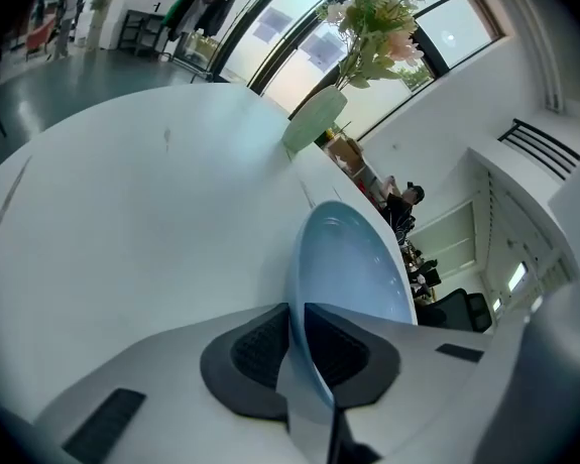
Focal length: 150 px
In this image, is the point at [194, 207] over 20 cm away from the camera?
[a] No
[b] Yes

a

What distance is the point at [389, 236] from the camera at?
[a] 21.5 cm
[b] 46.1 cm

b

By what amount is the point at [394, 108] deeper than the point at [167, 236]?
[a] 223.5 cm
[b] 149.3 cm

b

Depth reading at the point at [383, 156]?
[a] 913.7 cm
[b] 417.9 cm
[c] 191.2 cm

c

how much behind the point at [260, 147] is the point at [316, 92]
[a] 149.0 cm
[b] 87.9 cm

a

How distant is the point at [316, 92] from the point at [383, 156]?
[a] 137.4 cm
[b] 19.8 cm
[c] 37.8 cm
[d] 72.1 cm

a

